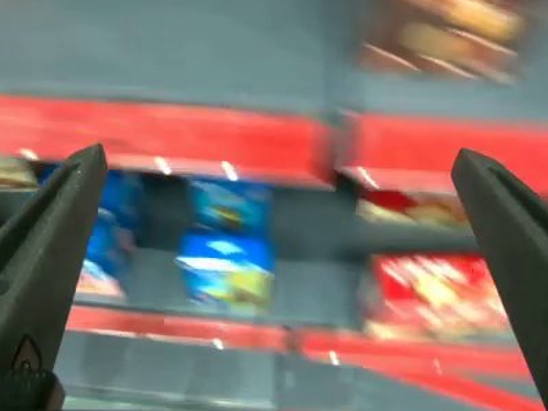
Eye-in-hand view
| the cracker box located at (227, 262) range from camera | 0.510 m |
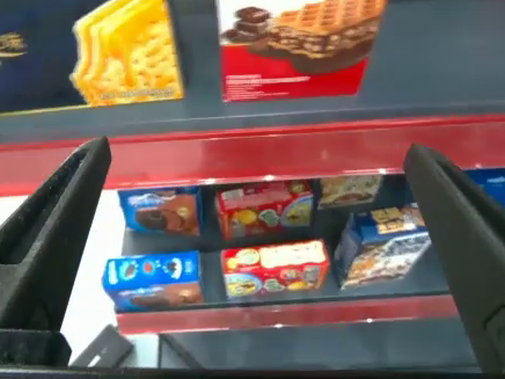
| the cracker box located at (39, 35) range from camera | 0.226 m |
